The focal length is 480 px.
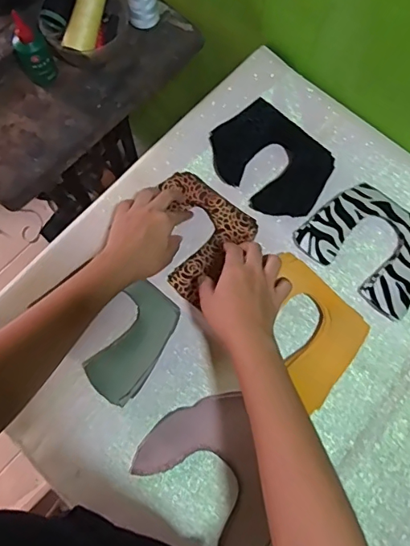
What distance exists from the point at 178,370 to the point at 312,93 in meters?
0.422

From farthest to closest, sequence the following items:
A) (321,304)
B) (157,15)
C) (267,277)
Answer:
(157,15) > (321,304) > (267,277)

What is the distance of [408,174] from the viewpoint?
64.3cm

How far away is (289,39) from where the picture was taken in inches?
26.36

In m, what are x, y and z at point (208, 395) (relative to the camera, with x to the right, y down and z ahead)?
(0.004, 0.142, 0.574)

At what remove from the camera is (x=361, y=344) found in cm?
56.0

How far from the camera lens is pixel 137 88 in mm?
680

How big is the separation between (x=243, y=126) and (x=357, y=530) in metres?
0.469

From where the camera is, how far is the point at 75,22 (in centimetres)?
63.4

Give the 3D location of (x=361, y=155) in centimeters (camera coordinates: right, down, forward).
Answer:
(21.6, -16.2, 65.1)

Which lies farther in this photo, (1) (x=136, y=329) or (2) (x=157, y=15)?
(2) (x=157, y=15)

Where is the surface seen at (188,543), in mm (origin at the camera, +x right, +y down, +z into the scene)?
(-18, 289, 539)

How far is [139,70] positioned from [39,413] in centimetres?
48.5

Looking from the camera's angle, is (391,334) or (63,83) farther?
(63,83)

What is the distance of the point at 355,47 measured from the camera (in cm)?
58.0

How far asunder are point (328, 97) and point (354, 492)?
506 mm

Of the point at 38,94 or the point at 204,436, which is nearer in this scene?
the point at 204,436

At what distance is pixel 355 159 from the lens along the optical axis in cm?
65.0

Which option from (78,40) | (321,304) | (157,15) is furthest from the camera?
(157,15)

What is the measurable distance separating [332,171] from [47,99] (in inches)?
16.45

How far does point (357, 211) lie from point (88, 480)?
1.481 feet

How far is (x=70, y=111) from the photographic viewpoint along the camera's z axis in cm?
66.6

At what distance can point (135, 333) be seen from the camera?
1.907ft
